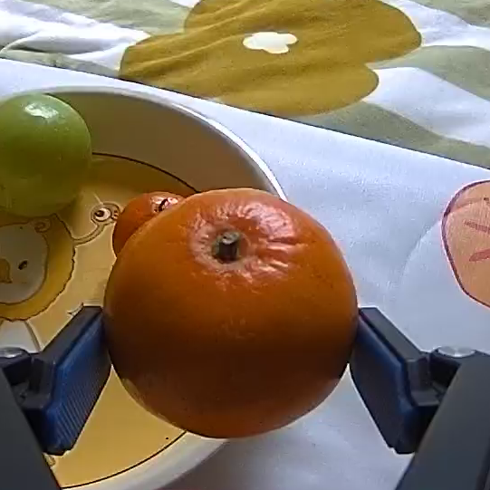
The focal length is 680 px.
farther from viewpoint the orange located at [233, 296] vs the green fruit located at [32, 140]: The green fruit
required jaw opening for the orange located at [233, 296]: 4.7 centimetres
